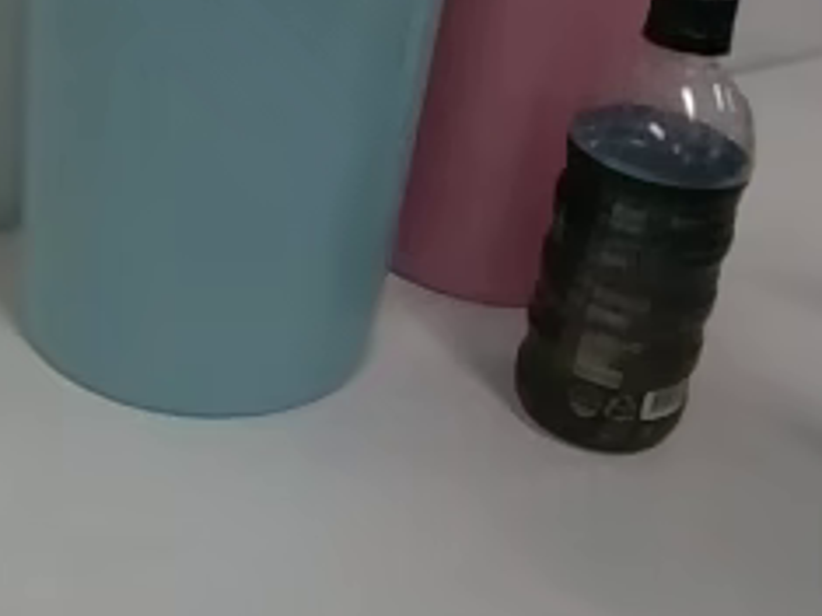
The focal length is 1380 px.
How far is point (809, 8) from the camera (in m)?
0.923
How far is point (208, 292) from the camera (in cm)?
47.5
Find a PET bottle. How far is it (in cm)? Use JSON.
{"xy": [627, 218], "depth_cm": 47.7}
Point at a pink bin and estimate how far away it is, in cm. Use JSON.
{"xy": [554, 5], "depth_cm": 54.9}
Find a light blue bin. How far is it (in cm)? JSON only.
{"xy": [236, 71], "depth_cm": 44.2}
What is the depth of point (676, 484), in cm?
49.5
